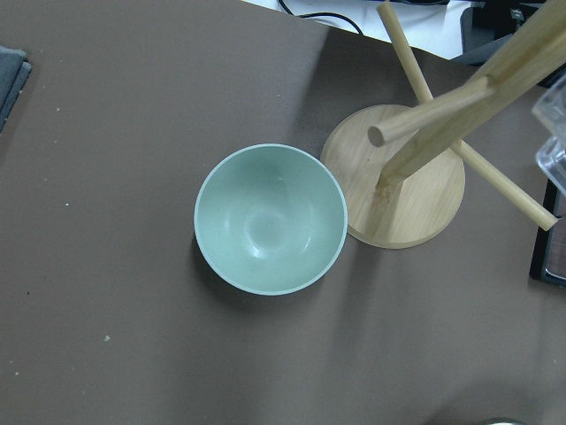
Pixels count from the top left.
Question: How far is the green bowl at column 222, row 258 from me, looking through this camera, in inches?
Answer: 14.6

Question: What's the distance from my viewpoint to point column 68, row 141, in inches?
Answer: 16.7

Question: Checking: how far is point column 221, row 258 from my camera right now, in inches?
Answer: 14.5

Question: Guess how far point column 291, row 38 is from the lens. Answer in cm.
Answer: 45.2

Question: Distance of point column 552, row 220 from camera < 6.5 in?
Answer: no

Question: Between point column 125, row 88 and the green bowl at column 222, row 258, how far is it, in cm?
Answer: 21.6

